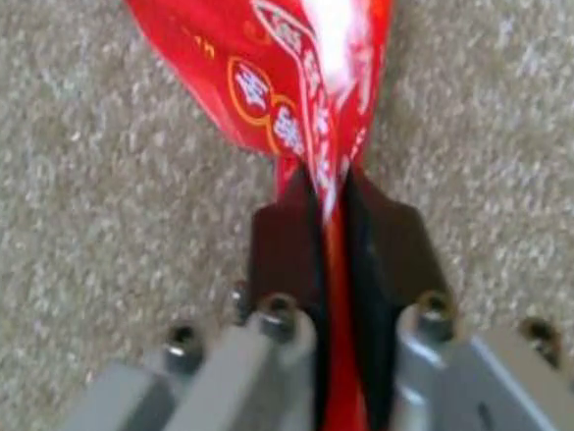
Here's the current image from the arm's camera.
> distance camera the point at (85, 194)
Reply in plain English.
The point at (85, 194) lies at roughly 14.1 centimetres from the camera.
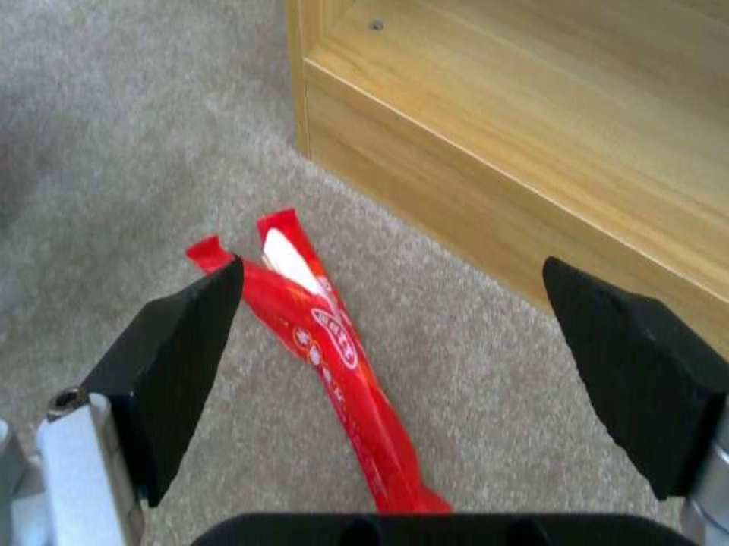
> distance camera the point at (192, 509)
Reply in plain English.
The point at (192, 509) lies at roughly 25.1 centimetres from the camera.
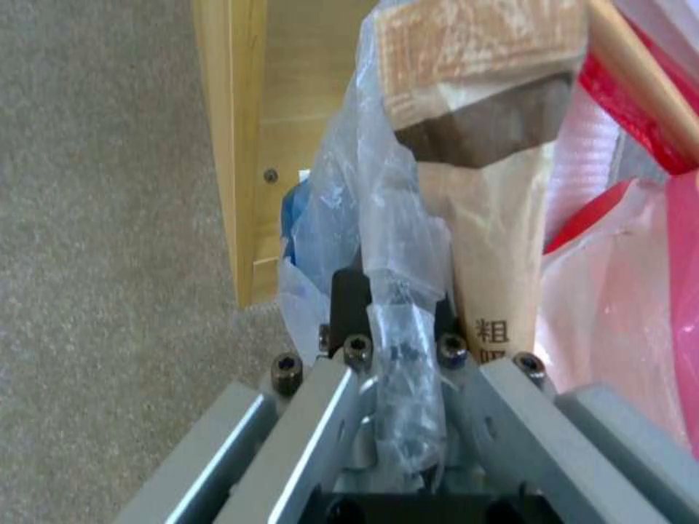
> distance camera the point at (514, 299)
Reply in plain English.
The point at (514, 299) lies at roughly 10.6 centimetres from the camera.
